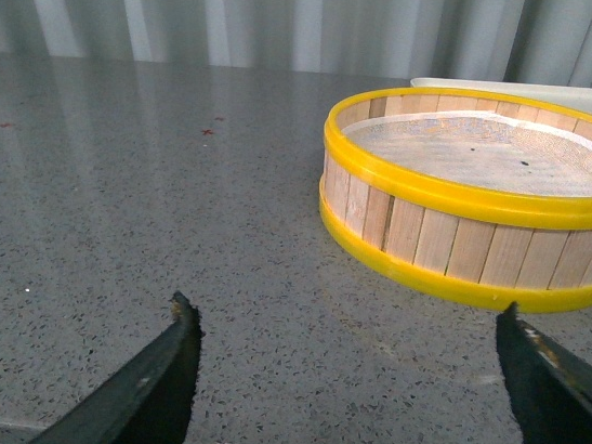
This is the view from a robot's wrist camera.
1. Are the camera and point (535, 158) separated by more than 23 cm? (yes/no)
yes
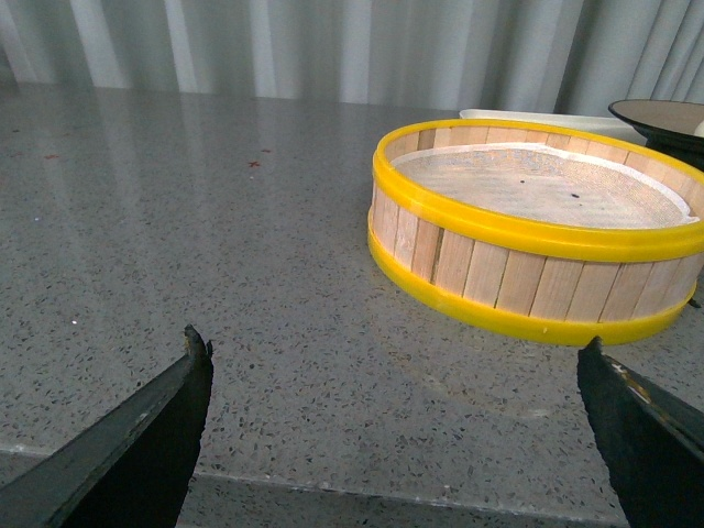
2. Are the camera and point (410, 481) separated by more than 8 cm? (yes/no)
yes
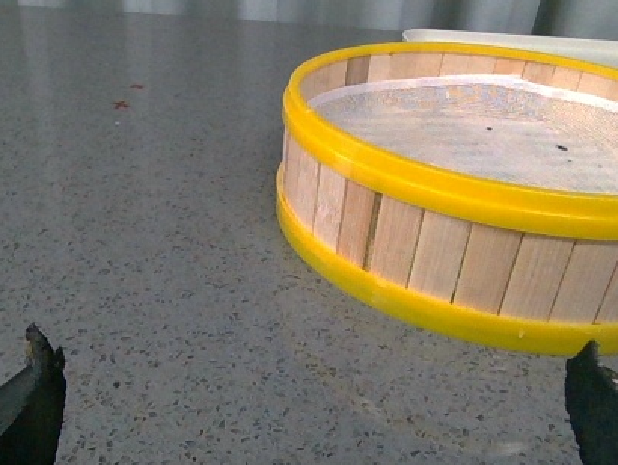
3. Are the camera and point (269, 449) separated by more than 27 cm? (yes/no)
no
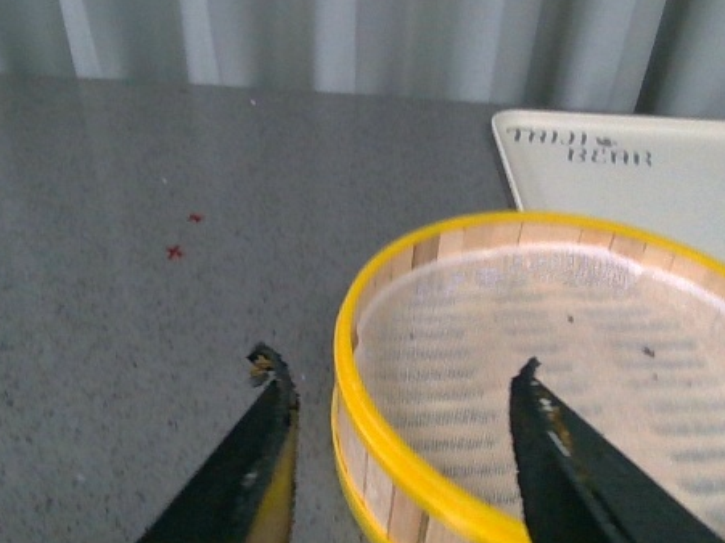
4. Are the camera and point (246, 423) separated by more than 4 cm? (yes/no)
yes
